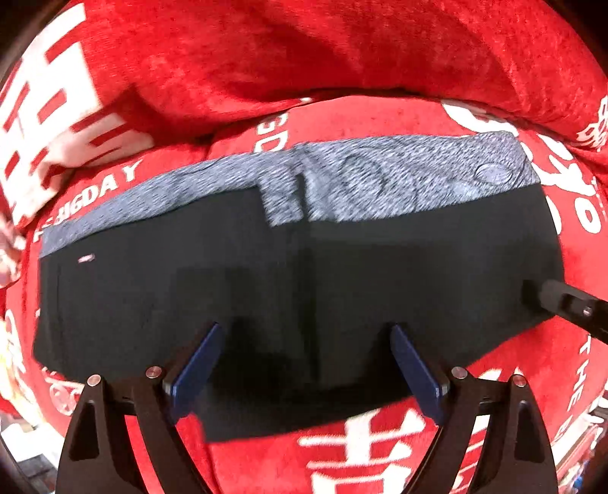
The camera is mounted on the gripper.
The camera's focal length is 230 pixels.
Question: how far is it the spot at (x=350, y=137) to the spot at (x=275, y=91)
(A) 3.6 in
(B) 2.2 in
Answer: A

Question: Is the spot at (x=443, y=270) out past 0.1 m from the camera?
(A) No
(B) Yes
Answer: B

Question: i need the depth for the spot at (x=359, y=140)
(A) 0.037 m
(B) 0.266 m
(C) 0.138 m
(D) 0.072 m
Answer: C

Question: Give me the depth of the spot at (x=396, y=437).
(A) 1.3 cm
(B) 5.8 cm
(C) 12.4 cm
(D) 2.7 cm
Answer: C

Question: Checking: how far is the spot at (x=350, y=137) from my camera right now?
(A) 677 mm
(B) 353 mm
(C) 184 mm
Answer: C

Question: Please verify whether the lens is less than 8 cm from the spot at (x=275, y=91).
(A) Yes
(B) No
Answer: B

